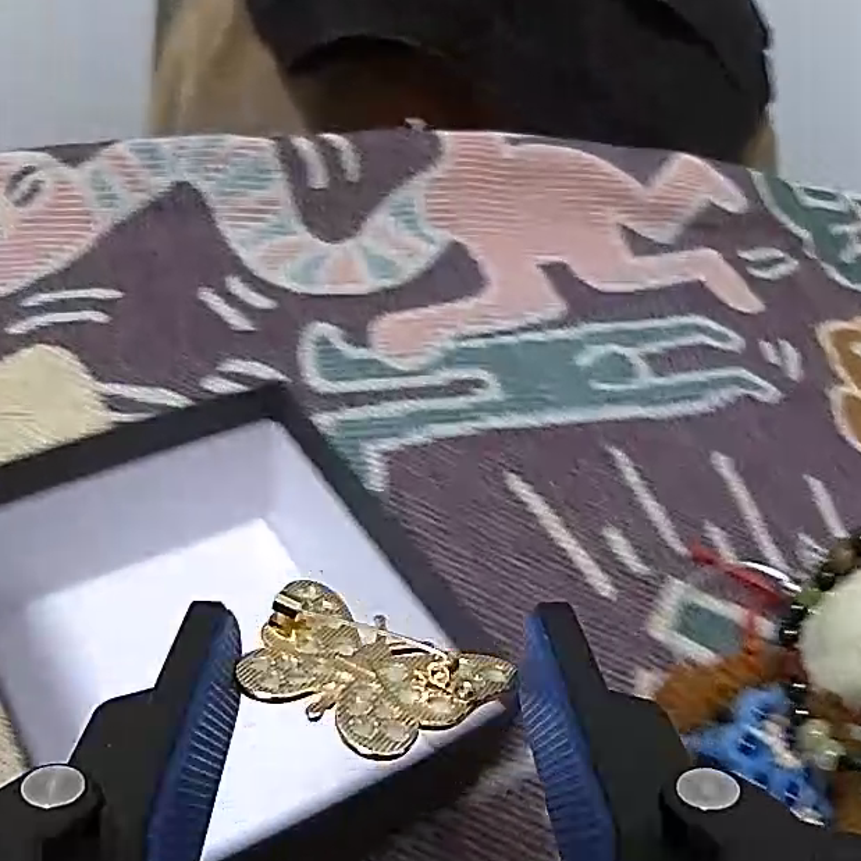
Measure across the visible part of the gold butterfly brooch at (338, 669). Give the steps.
True size ≈ 3.4 cm
Opposite edges: (258, 636), (464, 721)
Size in pixels = √((464 - 258)² + (721 - 636)²) = 223 px
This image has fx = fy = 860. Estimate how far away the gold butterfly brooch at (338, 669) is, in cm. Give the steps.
Depth = focal length · true size / size in pixels = 860 · 3.4 / 223 = 13.1 cm
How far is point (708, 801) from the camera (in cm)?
7.4
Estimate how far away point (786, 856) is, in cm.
6.4
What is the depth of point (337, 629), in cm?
12.9
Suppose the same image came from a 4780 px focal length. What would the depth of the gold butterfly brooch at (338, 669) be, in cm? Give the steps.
Depth = focal length · true size / size in pixels = 4780 · 3.4 / 223 = 72.9 cm
